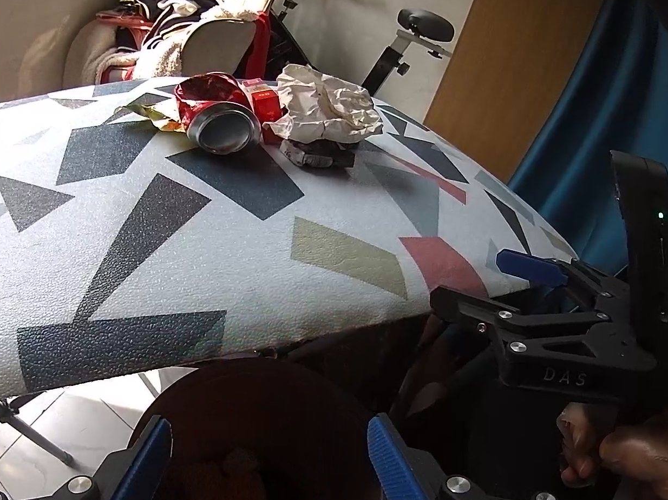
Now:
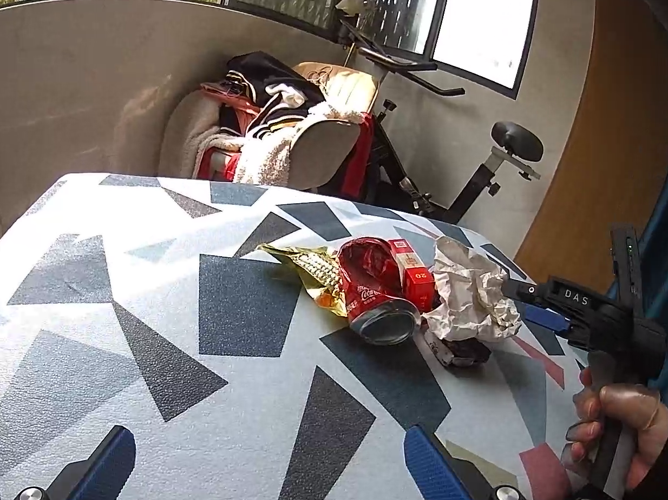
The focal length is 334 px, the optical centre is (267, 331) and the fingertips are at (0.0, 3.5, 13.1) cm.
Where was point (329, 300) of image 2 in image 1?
[174, 125]
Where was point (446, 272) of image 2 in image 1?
[289, 85]
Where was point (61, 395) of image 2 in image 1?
out of view
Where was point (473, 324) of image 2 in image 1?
[319, 121]
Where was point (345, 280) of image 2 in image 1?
[182, 103]
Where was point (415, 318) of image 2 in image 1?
[250, 119]
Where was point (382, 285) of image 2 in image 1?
[218, 101]
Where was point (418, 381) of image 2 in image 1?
[266, 177]
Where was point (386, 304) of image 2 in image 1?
[212, 107]
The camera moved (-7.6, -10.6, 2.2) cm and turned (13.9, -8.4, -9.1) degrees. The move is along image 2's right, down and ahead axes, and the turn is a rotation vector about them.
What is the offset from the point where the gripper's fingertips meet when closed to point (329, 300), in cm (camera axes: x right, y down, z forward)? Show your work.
Same point in image 1: (174, 125)
Lens distortion: too large to triangulate
Depth by eye ≈ 29.3 cm
Right of the camera = (x - centre x) × depth / focal length = (329 - 267) × 29.3 / 334 = 5.4 cm
Down from the camera = (y - centre y) × depth / focal length = (300 - 331) × 29.3 / 334 = -2.7 cm
From the fingertips = (right, down, depth) - fingertips = (5.4, -2.7, 29.3) - (0.0, 3.5, 13.1) = (5.4, -6.2, 16.2) cm
Would closing now pinch that exact spot? no
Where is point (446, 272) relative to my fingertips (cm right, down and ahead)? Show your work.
Same point in image 1: (289, 85)
Lens distortion: too large to triangulate
Depth by eye ≈ 28.3 cm
Right of the camera ≈ 17.2 cm
Down from the camera ≈ -5.6 cm
From the fingertips = (right, down, depth) - fingertips = (17.2, -5.6, 28.3) - (0.0, 3.5, 13.1) = (17.2, -9.1, 15.2) cm
Would closing now pinch that exact spot? no
